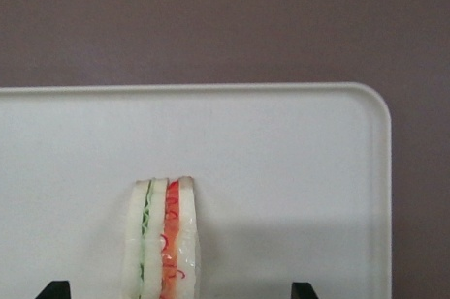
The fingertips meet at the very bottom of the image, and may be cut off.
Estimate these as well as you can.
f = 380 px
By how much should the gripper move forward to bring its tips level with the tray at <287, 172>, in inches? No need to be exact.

Approximately 6 inches.

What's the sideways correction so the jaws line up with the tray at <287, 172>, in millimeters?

Approximately 75 millimeters to the right.

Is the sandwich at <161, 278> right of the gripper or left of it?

Left, I think.

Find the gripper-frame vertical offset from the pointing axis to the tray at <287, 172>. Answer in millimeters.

It's 23 millimeters up in the gripper's frame.

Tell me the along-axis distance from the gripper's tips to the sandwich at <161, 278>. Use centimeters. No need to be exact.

8 centimeters or so.

